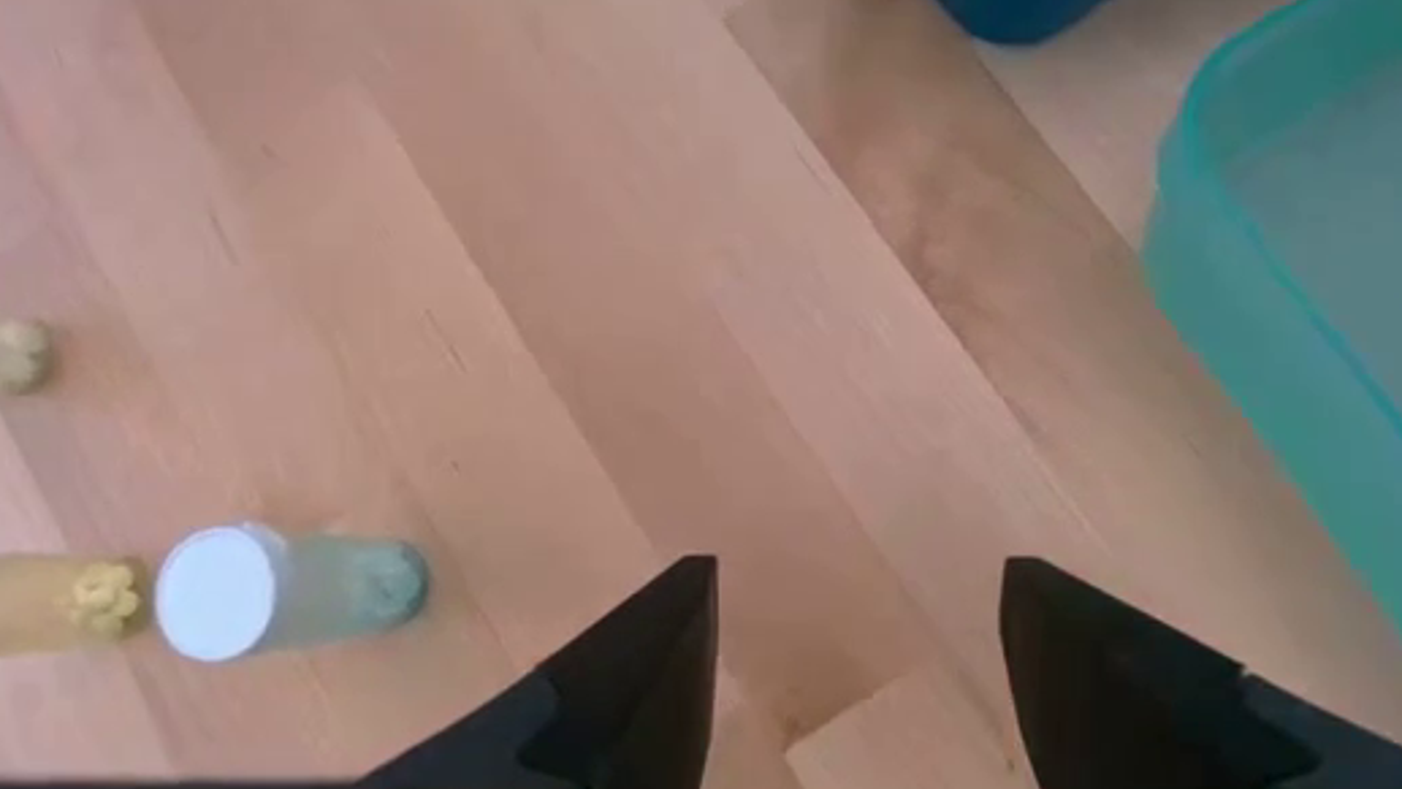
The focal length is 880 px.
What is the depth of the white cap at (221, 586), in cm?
16.5
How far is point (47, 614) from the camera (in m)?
0.212
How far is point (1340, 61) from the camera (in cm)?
19.0
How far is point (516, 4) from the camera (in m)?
0.239
